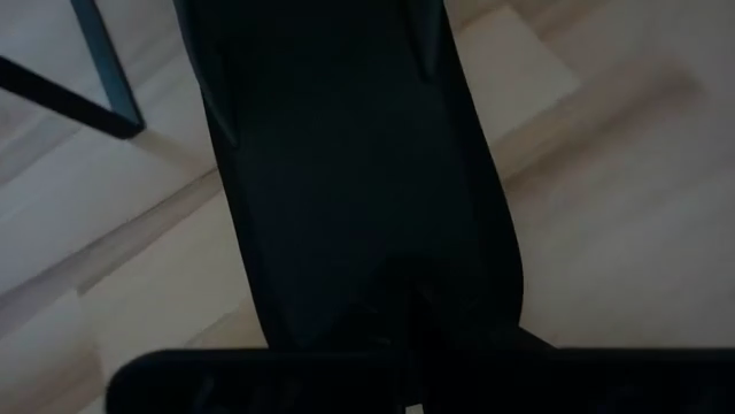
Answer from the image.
| depth to the spot at (90, 163) | 16.3 centimetres. |
| viewer distance to the spot at (682, 138) | 11.5 centimetres. |
| nearer item, the spot at (53, 115) vs the spot at (533, 206) | The spot at (533, 206). |
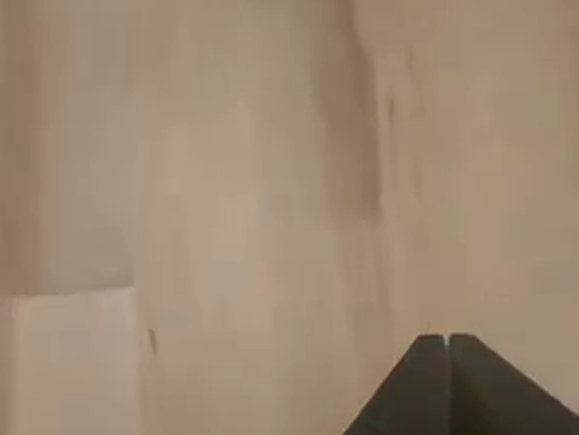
| depth to the spot at (569, 383) | 25.5 centimetres. |
| viewer distance to the spot at (42, 11) | 28.2 centimetres. |
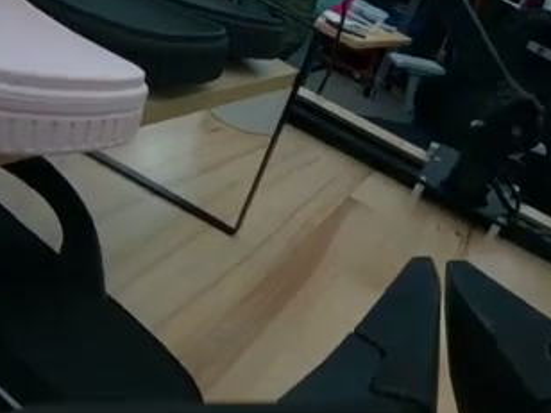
| depth to the spot at (442, 235) | 64.7 centimetres. |
| viewer distance to the spot at (265, 281) | 44.8 centimetres. |
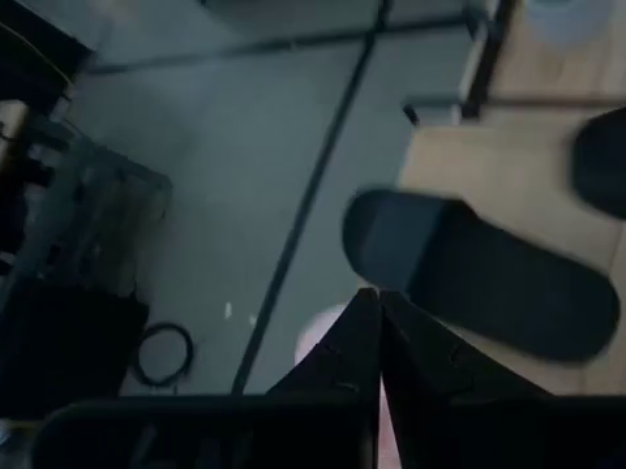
| depth to the spot at (222, 143) | 238.2 centimetres. |
| viewer distance to the spot at (110, 35) | 400.7 centimetres. |
